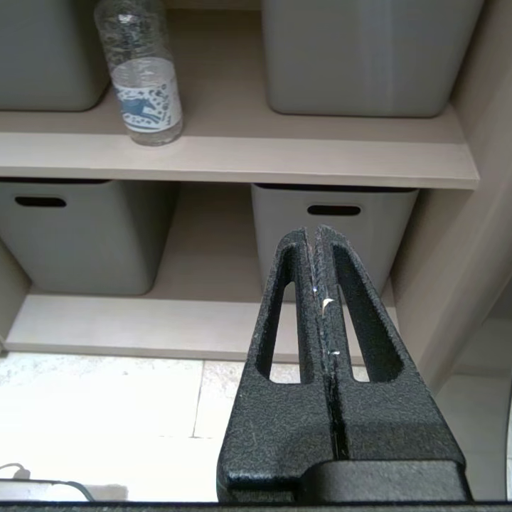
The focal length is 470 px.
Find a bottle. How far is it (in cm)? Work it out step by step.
Position in the image: (131, 25)
Edges: (111, 76), (172, 65)
Size in the image = √((172 − 111)² + (76 − 65)²) = 62 px
Real size ≈ 6.7 cm
Depth = focal length × real size / size in the image = 470 × 6.7 / 62 = 50.8 cm
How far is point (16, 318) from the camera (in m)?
0.880
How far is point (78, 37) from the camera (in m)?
0.544
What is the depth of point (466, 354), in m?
0.565
